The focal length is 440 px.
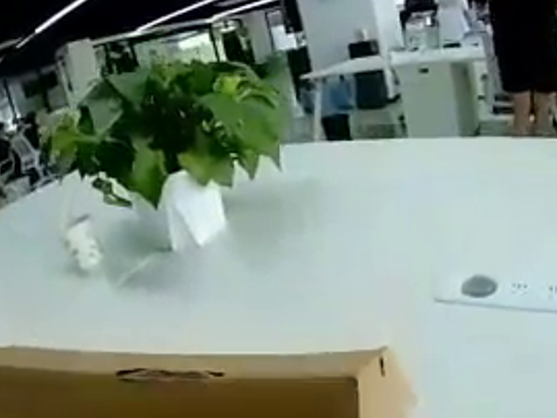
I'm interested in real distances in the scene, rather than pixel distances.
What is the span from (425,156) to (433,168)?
0.281ft

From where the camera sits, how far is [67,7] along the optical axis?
4.910 m

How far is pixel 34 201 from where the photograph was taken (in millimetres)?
1378

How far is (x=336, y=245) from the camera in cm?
58.9

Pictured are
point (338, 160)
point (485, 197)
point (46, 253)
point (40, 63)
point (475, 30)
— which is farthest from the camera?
point (40, 63)

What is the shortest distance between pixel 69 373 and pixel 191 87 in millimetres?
527

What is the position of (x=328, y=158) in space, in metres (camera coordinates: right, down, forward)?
(0.114, -0.116, 0.991)

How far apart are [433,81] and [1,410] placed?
3148 mm

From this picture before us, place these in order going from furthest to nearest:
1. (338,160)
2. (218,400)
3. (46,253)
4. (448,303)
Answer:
(338,160) → (46,253) → (448,303) → (218,400)

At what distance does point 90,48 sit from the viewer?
5.814 metres

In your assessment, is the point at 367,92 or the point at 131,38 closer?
the point at 367,92

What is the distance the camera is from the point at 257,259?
0.598 meters

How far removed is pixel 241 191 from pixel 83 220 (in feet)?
1.097

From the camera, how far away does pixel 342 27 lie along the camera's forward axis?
17.097 feet

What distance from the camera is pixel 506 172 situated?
69.3cm

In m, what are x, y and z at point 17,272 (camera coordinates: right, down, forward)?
(-0.532, 0.125, 0.772)

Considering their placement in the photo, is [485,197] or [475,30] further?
[475,30]

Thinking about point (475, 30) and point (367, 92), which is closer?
point (367, 92)

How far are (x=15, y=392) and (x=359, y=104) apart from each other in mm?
4607

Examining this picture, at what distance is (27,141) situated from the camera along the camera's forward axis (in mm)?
4899

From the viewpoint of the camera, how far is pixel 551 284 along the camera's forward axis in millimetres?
391

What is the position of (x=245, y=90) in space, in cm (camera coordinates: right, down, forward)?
(-4.9, -17.9, 63.8)

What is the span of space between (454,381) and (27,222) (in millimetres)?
1201
